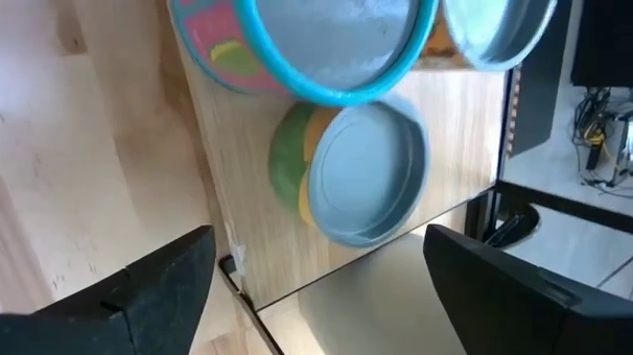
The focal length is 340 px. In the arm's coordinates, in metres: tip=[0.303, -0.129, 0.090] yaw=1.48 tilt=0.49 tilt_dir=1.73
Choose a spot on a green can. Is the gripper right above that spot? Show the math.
Green can: pixel (367, 171)
Where the gripper would land: (262, 203)
Gap right in the image ≈ 0.043 m
Gap up in the image ≈ 0.015 m
Image right, in the arm's axes = (cos(yaw), sin(yaw)) = (cos(1.48), sin(1.48)) = (0.091, 0.996)
Image up, in the arm's axes = (-sin(yaw), cos(yaw)) = (-0.996, 0.091)
Move = gap right × image right + gap up × image up = 0.043 × (0.091, 0.996) + 0.015 × (-0.996, 0.091) = (-0.011, 0.044) m
New position = tip + move = (0.303, -0.129) + (-0.011, 0.044) = (0.292, -0.085) m
Length of the move = √((-0.011)² + 0.044²) = 0.045 m
Lined up (within 0.02 m)? 0.045 ≥ 0.02, so no
